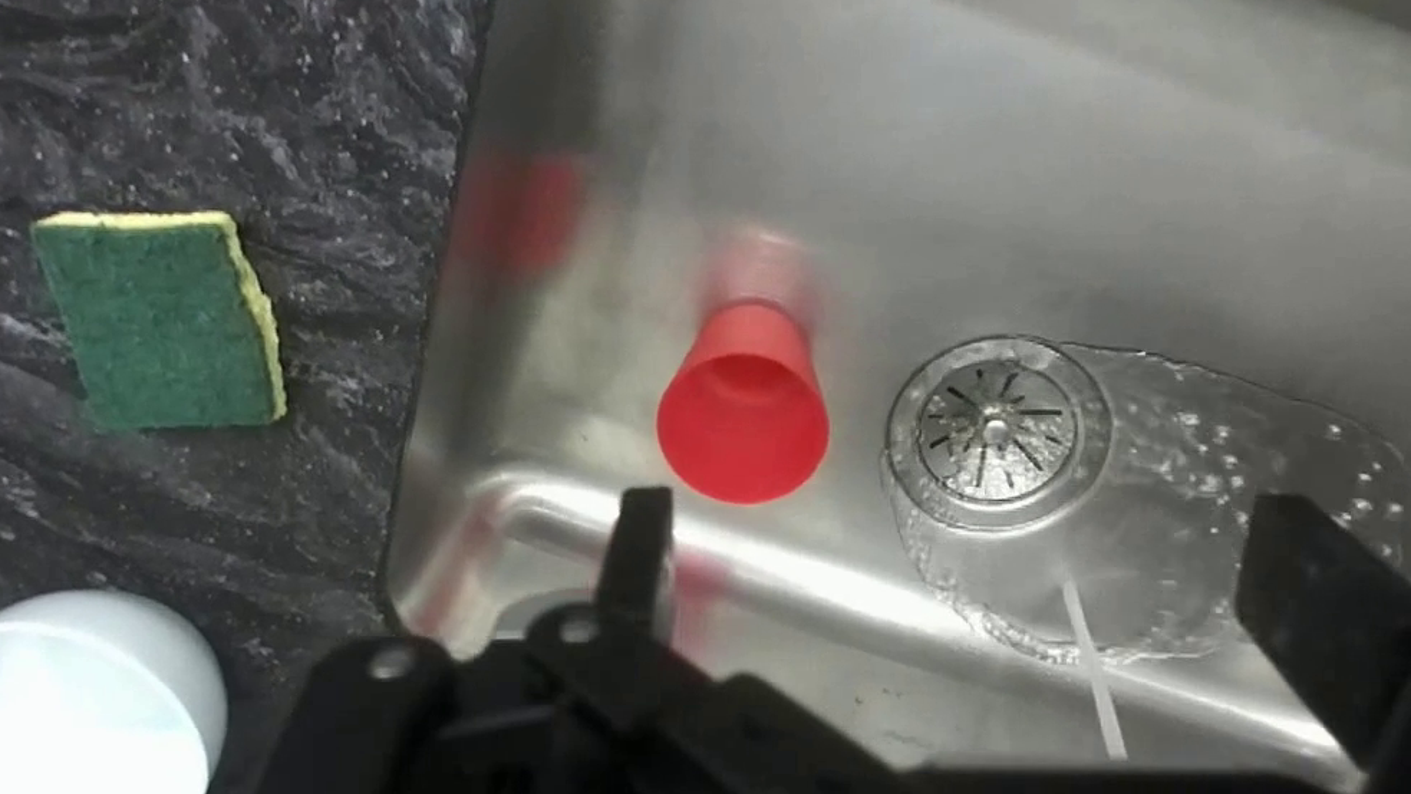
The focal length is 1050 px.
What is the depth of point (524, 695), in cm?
11.2
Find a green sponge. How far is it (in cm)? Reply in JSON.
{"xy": [162, 303], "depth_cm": 37.6}
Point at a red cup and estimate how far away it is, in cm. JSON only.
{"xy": [744, 418], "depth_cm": 46.9}
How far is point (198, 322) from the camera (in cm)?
37.8
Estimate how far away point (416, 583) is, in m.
0.484
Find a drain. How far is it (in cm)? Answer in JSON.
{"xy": [998, 421], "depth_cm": 56.8}
